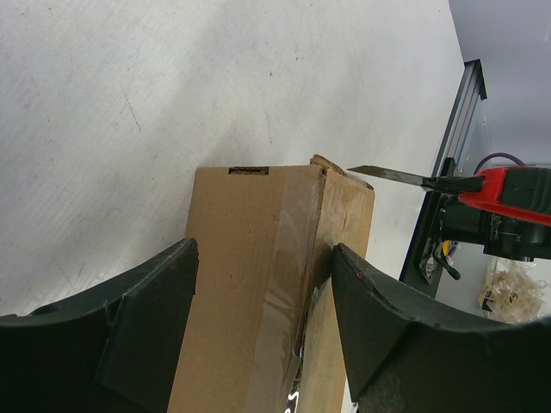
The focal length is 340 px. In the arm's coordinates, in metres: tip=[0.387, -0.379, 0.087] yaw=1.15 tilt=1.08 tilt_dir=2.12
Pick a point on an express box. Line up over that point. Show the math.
Express box: pixel (258, 292)
Where the gripper would land: (262, 249)
Gap right in the image: about -0.005 m
Gap up in the image: about -0.018 m
Image right, in the arm's axes = (cos(yaw), sin(yaw)) = (cos(1.15), sin(1.15)) = (0.408, 0.913)
Image up, in the arm's axes = (-sin(yaw), cos(yaw)) = (-0.913, 0.408)
Move = gap right * image right + gap up * image up = -0.005 * (0.408, 0.913) + (-0.018) * (-0.913, 0.408) = (0.014, -0.012) m
Target = tip + move = (0.387, -0.379) + (0.014, -0.012) = (0.401, -0.391) m
Distance to move = sqrt(0.014^2 + (-0.012)^2) = 0.018 m
Already lined up (within 0.02 m)? 0.018 < 0.02, so yes
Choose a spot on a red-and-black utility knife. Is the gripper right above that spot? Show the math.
Red-and-black utility knife: pixel (448, 182)
Where the gripper would land: (262, 249)
Gap right in the image: about 0.040 m
Gap up in the image: about 0.030 m
Image right, in the arm's axes = (cos(yaw), sin(yaw)) = (cos(1.15), sin(1.15)) = (0.408, 0.913)
Image up, in the arm's axes = (-sin(yaw), cos(yaw)) = (-0.913, 0.408)
Move = gap right * image right + gap up * image up = 0.040 * (0.408, 0.913) + 0.030 * (-0.913, 0.408) = (-0.011, 0.049) m
Target = tip + move = (0.387, -0.379) + (-0.011, 0.049) = (0.376, -0.330) m
Distance to move = sqrt((-0.011)^2 + 0.049^2) = 0.050 m
Lined up (within 0.02 m)? 0.050 >= 0.02, so no
